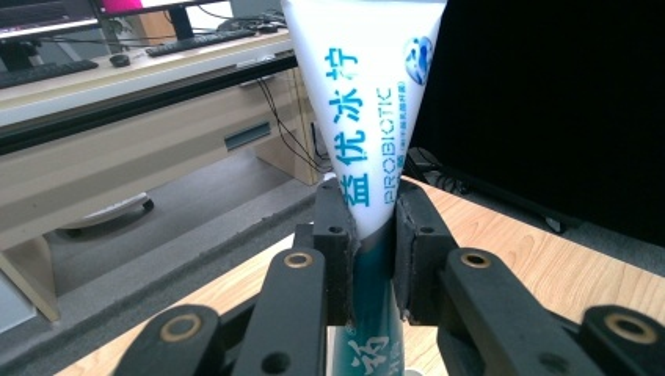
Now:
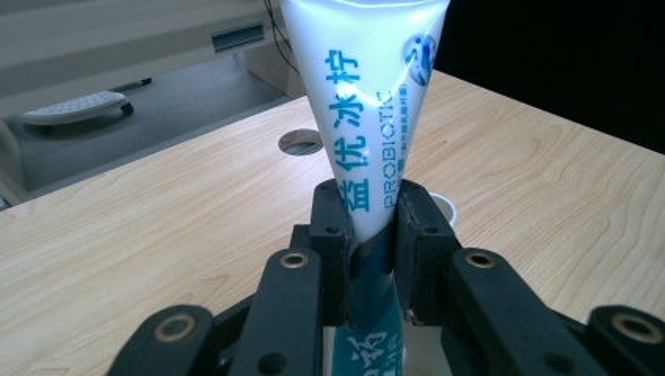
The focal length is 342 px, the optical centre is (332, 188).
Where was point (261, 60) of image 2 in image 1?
[268, 147]
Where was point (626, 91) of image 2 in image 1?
[606, 159]
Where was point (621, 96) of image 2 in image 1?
[603, 163]
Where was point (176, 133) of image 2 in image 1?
[194, 225]
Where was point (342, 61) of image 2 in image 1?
moved
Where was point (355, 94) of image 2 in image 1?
moved
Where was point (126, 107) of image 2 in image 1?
[147, 203]
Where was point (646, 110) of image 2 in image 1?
[629, 174]
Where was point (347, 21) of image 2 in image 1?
moved
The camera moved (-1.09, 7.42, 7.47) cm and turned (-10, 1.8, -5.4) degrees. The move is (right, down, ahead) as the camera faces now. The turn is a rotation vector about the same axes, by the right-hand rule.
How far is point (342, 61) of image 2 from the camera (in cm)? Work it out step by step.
Match in image 1: it moved, so can't triangulate
Estimated depth ≈ 7.5 cm
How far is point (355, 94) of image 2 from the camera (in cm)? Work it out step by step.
Match in image 1: it moved, so can't triangulate
Estimated depth ≈ 7.7 cm
